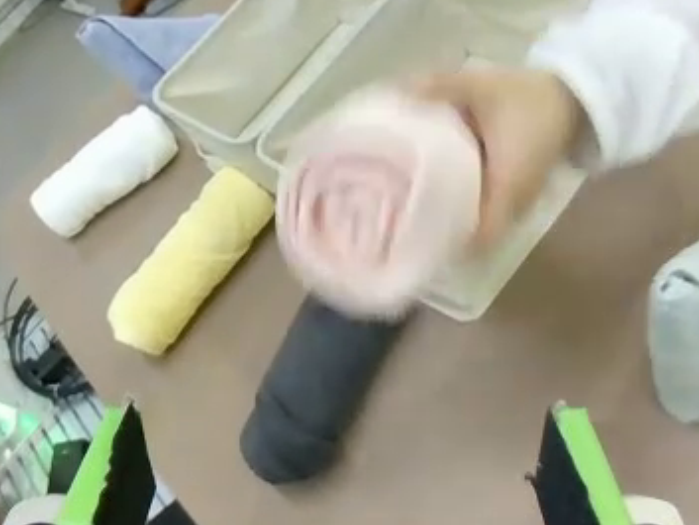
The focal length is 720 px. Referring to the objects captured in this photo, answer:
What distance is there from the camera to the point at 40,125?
3047 mm

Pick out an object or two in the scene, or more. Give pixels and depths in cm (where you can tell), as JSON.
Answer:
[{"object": "pink roll", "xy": [381, 203]}, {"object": "charcoal roll", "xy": [313, 389], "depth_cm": 58.0}]

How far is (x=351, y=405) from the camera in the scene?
1.972ft

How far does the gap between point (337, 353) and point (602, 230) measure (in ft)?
0.841

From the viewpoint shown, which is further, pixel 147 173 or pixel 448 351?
pixel 147 173

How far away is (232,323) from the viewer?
2.434 ft

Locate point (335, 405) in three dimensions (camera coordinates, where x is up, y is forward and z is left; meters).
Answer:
(-0.118, 0.587, 0.011)

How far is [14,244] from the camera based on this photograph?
101.2cm

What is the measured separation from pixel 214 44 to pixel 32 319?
58.4 centimetres

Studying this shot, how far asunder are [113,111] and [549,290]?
2.536 feet

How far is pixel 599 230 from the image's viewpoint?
61.3 cm

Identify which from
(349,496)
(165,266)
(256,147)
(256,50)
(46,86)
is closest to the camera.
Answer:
(349,496)

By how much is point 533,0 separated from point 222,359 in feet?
1.533

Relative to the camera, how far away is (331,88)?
27.03 inches

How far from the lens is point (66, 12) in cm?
370.2

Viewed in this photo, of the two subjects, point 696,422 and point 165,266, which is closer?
point 696,422

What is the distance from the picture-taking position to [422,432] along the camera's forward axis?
1.931 ft

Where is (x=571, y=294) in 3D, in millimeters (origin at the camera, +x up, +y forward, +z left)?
(-28, 595, -189)
